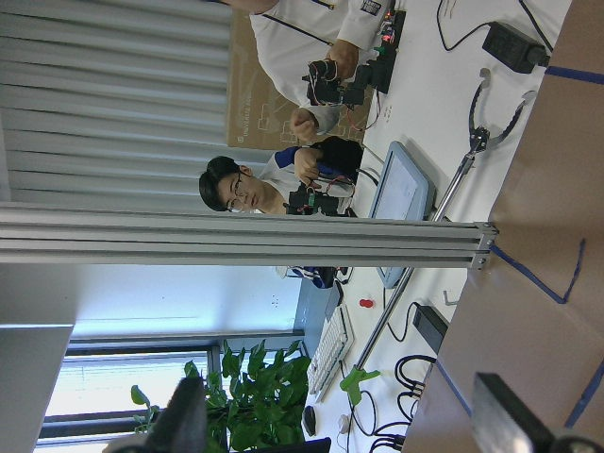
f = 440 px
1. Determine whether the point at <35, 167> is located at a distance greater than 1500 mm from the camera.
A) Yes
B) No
A
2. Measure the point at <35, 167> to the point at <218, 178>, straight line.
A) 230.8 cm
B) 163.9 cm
A
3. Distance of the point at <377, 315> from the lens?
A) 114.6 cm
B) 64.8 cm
A
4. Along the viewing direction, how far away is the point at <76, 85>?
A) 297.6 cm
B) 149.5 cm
A
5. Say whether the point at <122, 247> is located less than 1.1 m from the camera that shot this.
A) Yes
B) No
A
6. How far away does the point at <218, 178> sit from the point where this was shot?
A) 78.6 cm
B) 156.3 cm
B
